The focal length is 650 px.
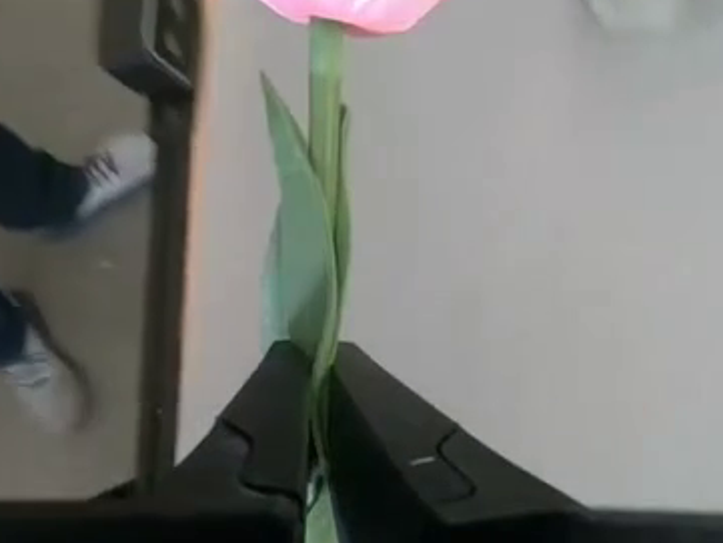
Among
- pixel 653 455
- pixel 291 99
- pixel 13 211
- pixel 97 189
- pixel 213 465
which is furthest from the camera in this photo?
pixel 97 189

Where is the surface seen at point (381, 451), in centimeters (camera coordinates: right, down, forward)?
(0.2, 2.0, 7.2)

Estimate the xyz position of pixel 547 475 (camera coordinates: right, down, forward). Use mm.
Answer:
(68, 76, 258)

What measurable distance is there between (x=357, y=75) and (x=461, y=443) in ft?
0.75

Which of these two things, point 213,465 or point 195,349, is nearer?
point 213,465

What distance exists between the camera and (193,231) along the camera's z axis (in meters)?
0.28

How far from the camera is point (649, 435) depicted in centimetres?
25.5

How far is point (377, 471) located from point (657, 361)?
20.9cm

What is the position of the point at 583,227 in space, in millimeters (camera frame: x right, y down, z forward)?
(83, -17, 262)

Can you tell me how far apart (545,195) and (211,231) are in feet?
0.45

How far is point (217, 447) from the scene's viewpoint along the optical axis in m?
0.07

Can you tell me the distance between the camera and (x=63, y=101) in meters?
1.20

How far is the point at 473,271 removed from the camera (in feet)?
0.87

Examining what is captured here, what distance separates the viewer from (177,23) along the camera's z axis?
0.27 meters

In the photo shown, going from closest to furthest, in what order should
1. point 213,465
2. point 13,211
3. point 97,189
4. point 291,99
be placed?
point 213,465 → point 291,99 → point 13,211 → point 97,189

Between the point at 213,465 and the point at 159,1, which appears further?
the point at 159,1

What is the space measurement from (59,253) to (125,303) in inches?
6.83

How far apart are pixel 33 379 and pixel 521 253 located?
1048mm

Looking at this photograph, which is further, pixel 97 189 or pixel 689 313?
pixel 97 189

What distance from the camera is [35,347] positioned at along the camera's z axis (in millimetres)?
1052

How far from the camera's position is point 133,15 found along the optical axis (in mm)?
244

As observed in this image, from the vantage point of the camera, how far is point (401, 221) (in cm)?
27.0

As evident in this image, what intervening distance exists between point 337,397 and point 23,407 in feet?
3.99
